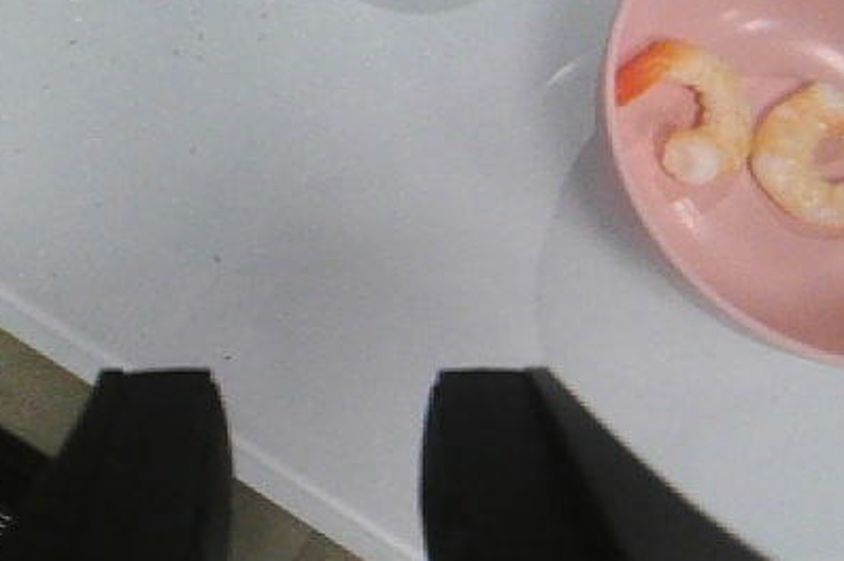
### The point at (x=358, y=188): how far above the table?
It's 0mm up.

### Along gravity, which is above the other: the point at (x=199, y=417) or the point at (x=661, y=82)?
The point at (x=199, y=417) is higher.

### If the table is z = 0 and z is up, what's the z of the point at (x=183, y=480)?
Its height is 217mm.

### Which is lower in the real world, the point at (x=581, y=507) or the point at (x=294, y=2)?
The point at (x=294, y=2) is lower.

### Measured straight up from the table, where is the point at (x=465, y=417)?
Its height is 207mm.

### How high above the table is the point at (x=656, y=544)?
Its height is 230mm.

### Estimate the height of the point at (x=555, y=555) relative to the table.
It's 225mm up.

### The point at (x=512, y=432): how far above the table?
Its height is 211mm.

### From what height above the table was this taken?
The camera is at 308mm.

